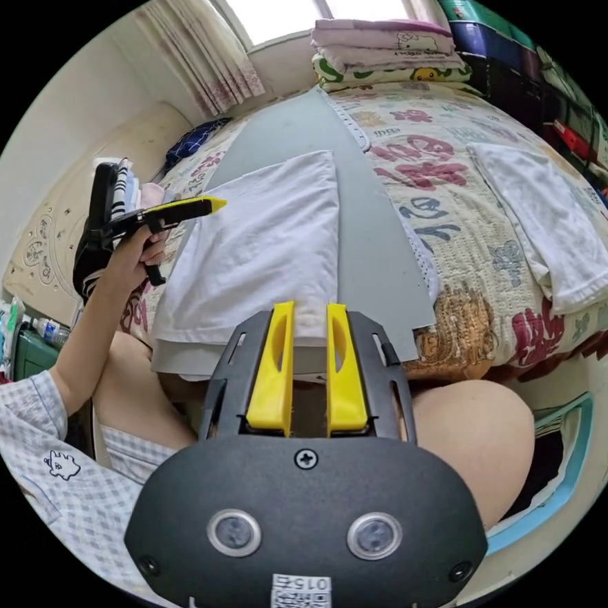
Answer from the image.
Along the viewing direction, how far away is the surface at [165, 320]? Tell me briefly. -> About 37.7 centimeters from the camera.
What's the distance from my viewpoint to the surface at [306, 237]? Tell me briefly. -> The surface at [306, 237] sits about 35.3 centimeters away.
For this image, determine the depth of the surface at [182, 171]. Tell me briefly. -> About 103.1 centimeters.
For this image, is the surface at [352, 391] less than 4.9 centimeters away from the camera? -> no
